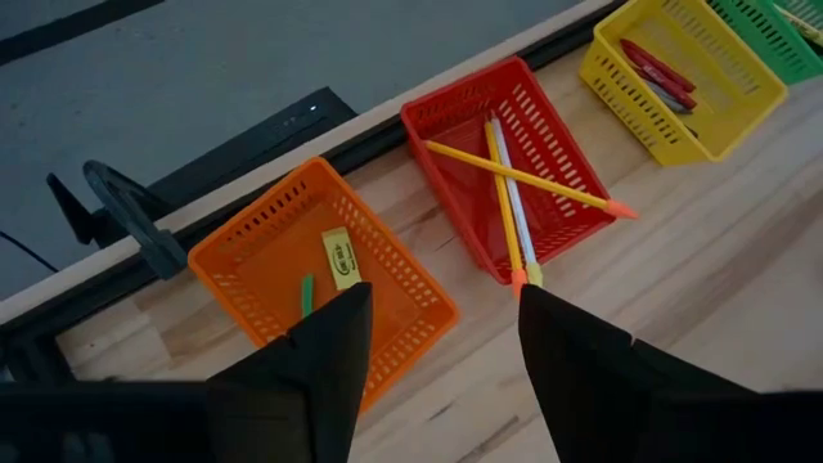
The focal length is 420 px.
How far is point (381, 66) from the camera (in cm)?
127.0
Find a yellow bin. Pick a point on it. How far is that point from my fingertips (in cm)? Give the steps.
Where the fingertips would meet: pixel (452, 307), depth ≈ 11.0 cm
Yellow bin: pixel (678, 30), depth ≈ 39.5 cm
Ahead = object depth − fingertip depth = 39.5 − 11.0 = 28.5 cm
Right of the fingertips ≈ 24.3 cm
Down from the fingertips ≈ -21.5 cm
Distance = √(ahead² + right² + down²) = √(28.5² + 24.3² + (-21.5)²) = 43.2 cm
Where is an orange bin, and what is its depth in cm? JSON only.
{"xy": [252, 261], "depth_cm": 32.1}
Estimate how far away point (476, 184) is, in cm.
36.0
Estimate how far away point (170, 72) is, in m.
1.164
